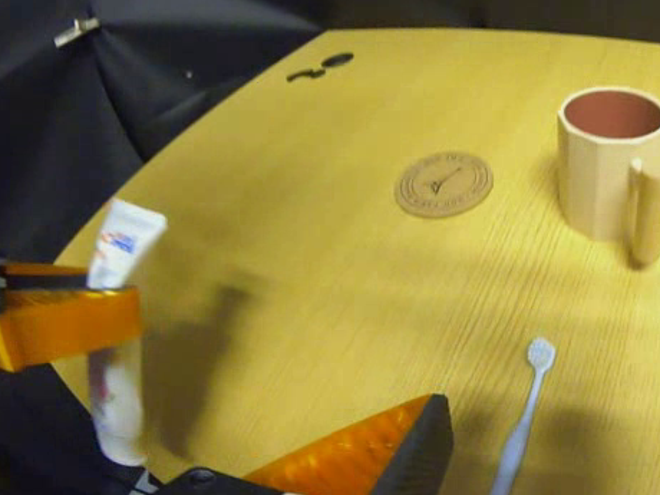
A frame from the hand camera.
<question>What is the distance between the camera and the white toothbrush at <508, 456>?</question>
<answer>About 0.220 metres.</answer>
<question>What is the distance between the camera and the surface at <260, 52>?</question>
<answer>About 0.895 metres.</answer>
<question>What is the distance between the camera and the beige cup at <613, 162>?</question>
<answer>About 0.236 metres.</answer>
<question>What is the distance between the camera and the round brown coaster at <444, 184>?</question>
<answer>About 0.402 metres.</answer>
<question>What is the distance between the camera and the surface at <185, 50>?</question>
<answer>About 0.897 metres.</answer>
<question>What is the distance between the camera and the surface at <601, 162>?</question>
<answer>About 0.242 metres.</answer>
